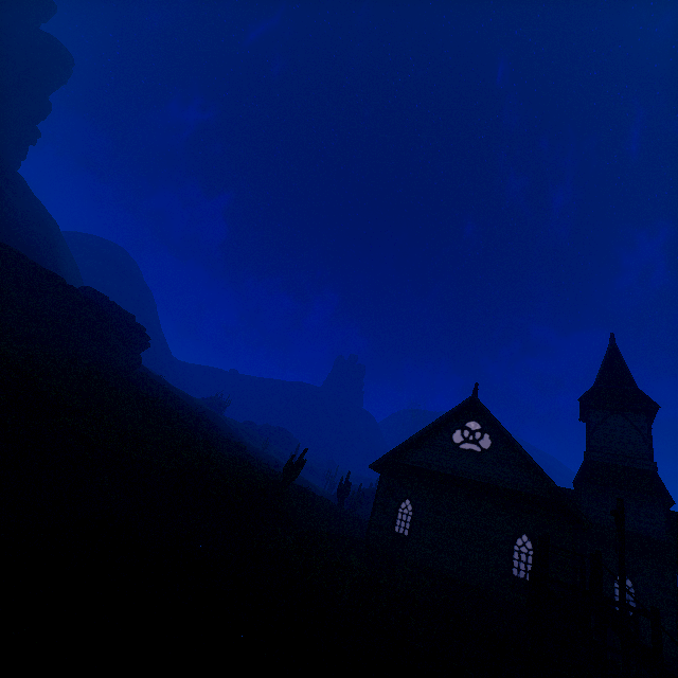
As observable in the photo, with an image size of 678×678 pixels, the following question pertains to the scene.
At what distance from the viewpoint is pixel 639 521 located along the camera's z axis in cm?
1872

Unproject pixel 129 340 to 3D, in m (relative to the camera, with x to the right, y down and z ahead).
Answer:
(-23.18, 0.18, 37.56)

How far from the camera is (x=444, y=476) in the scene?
19.2m

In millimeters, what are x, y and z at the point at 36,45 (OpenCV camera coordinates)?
(-49684, -48292, 55688)

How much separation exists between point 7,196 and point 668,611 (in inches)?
2960

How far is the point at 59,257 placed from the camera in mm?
54281

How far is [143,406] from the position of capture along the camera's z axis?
21484mm

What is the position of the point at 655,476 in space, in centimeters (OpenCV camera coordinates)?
(1818, 789, 1948)

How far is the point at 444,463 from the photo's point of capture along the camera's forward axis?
774 inches

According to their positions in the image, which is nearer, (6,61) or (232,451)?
(232,451)

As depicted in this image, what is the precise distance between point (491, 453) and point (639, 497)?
906 cm

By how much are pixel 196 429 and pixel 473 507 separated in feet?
69.3

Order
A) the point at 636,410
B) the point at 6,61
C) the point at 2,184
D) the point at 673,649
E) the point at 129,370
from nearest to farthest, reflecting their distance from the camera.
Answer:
the point at 673,649 < the point at 636,410 < the point at 129,370 < the point at 2,184 < the point at 6,61

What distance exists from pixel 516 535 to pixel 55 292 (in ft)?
128

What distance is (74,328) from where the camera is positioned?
90.9 feet

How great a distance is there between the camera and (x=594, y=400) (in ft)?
74.4

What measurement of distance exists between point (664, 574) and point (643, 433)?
24.5ft

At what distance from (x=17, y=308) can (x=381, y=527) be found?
27.5m

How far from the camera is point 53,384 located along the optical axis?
16.0 meters

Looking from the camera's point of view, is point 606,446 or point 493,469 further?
point 606,446

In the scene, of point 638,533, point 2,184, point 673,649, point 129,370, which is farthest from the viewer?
point 2,184

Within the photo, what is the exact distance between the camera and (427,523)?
60.6 ft
